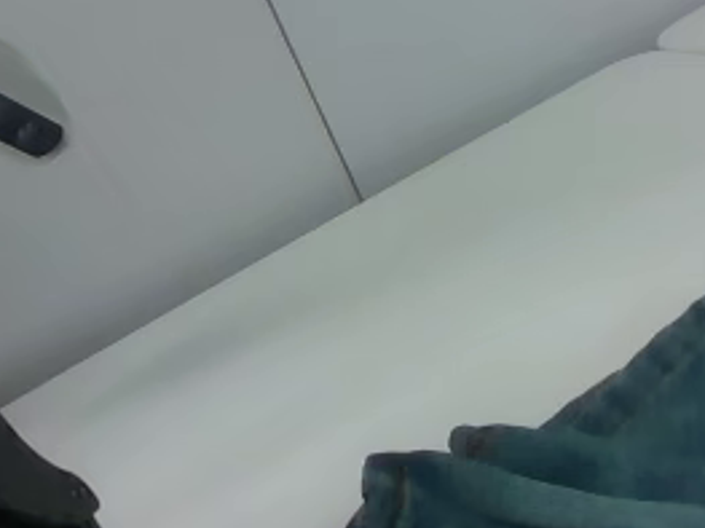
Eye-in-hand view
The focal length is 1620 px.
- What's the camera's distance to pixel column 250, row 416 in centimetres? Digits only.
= 75
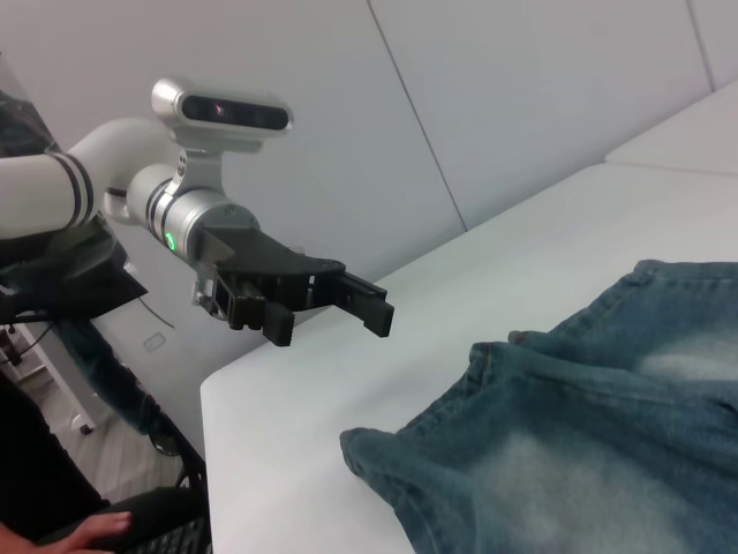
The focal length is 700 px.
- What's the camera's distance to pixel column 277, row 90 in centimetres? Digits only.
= 81
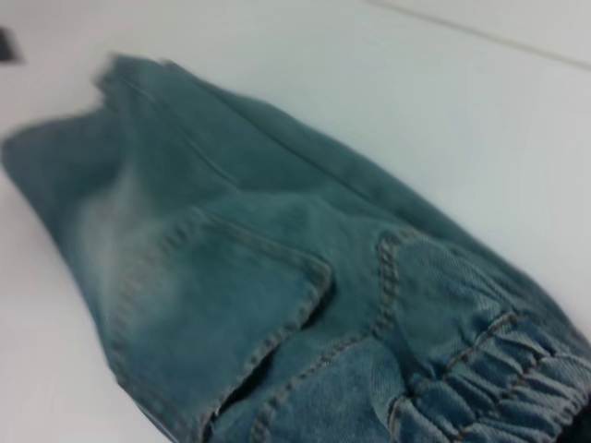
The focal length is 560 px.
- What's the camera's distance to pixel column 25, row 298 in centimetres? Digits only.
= 44
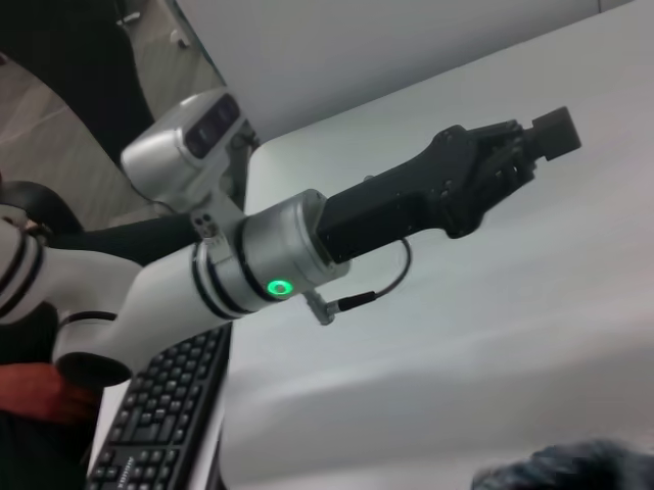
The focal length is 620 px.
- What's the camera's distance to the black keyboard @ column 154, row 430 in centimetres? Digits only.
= 74
